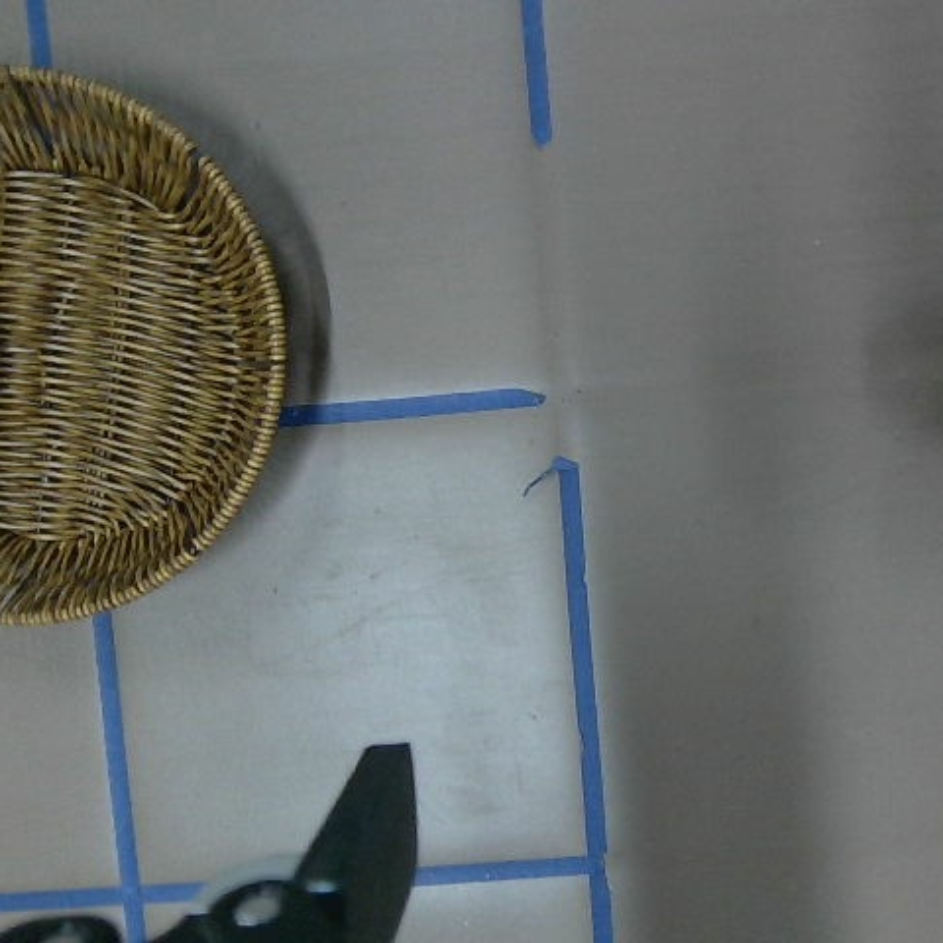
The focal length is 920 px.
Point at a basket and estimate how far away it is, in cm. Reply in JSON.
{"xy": [124, 305], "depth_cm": 43.3}
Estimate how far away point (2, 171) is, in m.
0.430
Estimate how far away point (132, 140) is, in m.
0.410
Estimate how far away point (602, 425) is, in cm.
44.0
